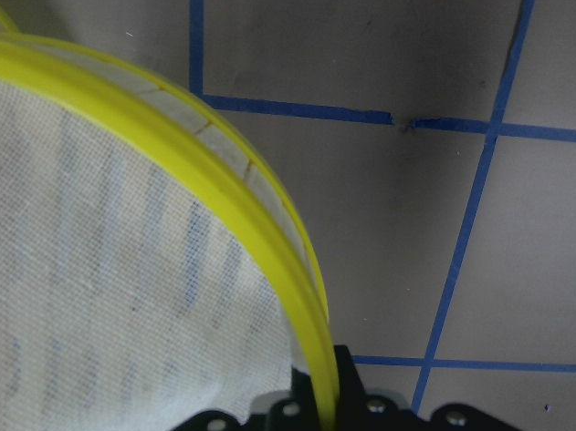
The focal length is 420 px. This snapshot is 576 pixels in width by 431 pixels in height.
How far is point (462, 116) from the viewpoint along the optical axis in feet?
1.087

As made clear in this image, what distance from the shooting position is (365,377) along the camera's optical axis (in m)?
0.431

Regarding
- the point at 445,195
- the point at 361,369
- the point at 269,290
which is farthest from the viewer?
the point at 361,369

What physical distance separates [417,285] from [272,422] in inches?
12.20

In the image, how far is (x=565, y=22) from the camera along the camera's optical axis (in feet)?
1.007

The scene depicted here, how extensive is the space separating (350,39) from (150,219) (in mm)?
238

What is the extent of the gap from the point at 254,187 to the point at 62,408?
11.2 centimetres

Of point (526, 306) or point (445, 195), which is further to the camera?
point (526, 306)

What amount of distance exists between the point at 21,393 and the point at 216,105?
23.2cm

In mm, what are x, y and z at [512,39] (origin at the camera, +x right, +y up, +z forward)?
(167, 131, 311)

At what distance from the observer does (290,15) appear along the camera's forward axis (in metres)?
0.299

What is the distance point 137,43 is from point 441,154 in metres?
0.248

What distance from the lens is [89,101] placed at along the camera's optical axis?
0.278ft

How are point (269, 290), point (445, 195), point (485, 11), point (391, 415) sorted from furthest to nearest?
point (445, 195), point (485, 11), point (269, 290), point (391, 415)

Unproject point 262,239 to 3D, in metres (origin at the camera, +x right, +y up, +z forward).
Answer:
(-0.006, -0.005, 0.095)

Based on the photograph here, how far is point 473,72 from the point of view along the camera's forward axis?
0.319 meters

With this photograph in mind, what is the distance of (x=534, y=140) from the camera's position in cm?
34.1

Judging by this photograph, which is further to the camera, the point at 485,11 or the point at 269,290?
the point at 485,11

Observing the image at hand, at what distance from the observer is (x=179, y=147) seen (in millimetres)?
89

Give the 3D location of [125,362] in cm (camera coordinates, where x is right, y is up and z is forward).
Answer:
(-5.5, -4.9, 14.3)

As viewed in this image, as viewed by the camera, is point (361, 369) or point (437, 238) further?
point (361, 369)

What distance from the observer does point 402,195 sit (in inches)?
14.00

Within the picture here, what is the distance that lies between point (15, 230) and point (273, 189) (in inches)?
3.15
